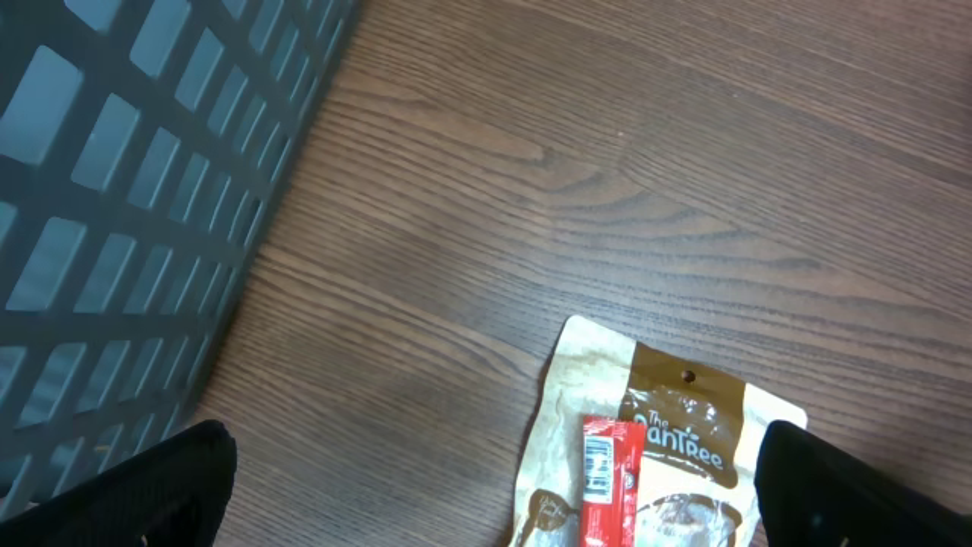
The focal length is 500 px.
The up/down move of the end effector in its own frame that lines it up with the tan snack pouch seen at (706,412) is 4.7 inches down.
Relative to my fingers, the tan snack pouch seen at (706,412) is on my right.
